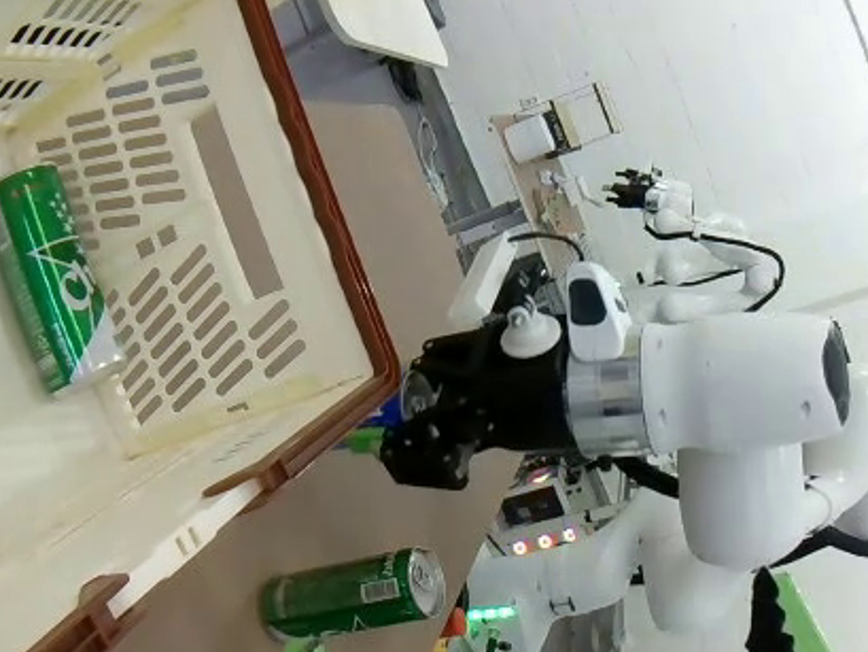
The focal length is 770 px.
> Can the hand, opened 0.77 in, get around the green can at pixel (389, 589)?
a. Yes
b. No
b
